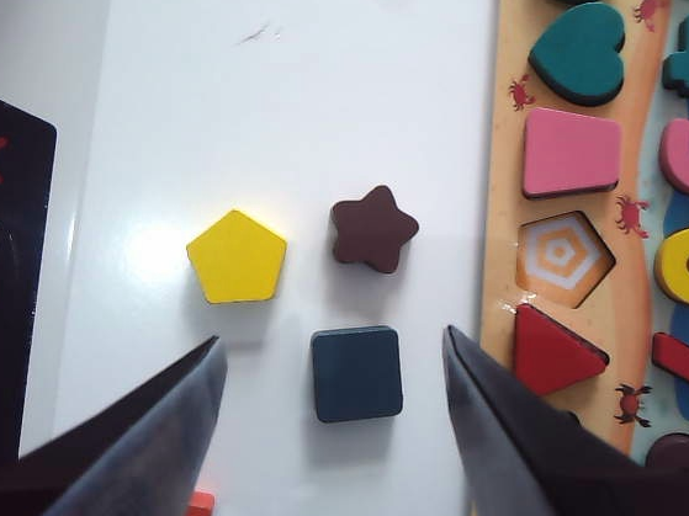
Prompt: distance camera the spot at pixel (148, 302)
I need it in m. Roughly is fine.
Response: ~0.22 m.

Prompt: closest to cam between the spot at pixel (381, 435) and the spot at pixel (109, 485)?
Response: The spot at pixel (109, 485).

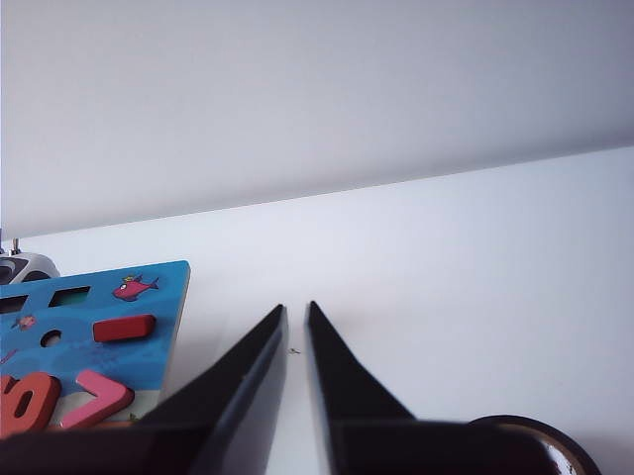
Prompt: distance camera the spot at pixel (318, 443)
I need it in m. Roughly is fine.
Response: ~0.23 m.

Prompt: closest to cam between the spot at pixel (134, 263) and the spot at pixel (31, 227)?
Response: The spot at pixel (134, 263).

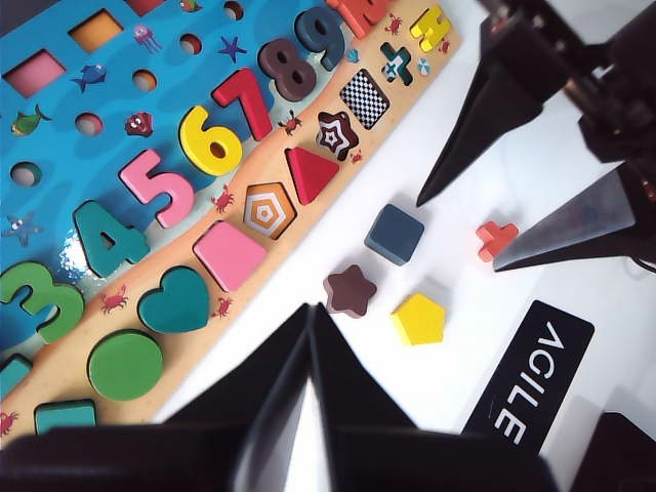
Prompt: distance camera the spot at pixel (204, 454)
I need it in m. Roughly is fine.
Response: ~0.07 m.

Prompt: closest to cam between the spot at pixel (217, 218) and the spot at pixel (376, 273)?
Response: The spot at pixel (217, 218).

